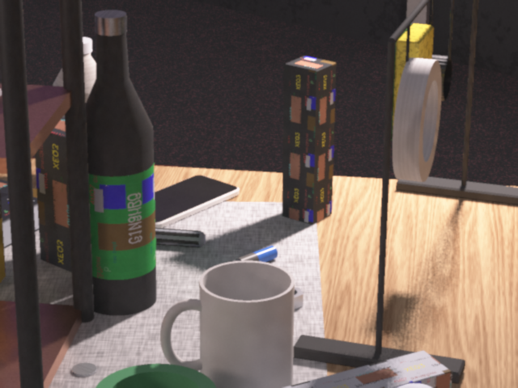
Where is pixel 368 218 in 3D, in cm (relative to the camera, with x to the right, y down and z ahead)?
(12.7, 2.9, 169.8)

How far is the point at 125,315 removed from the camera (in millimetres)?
1464

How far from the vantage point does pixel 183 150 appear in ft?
13.93

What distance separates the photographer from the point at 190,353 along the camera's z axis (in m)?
1.39

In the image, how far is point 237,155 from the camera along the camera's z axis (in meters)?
4.21

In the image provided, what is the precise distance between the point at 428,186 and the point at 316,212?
0.17m

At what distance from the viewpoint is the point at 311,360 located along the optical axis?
1.38 meters

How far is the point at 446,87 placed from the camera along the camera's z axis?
1577 millimetres

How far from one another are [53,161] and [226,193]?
285mm

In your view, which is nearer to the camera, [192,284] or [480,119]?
[192,284]

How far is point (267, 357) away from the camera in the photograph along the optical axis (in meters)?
1.28

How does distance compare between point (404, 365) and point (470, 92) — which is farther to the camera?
point (470, 92)

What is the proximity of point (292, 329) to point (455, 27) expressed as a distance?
384.2 centimetres

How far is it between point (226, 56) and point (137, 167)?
12.248ft

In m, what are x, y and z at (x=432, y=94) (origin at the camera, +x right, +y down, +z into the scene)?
(0.164, -0.093, 1.376)

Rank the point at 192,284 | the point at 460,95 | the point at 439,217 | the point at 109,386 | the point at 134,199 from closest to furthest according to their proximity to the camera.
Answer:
the point at 109,386
the point at 134,199
the point at 192,284
the point at 439,217
the point at 460,95

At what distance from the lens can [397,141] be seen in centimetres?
130.4
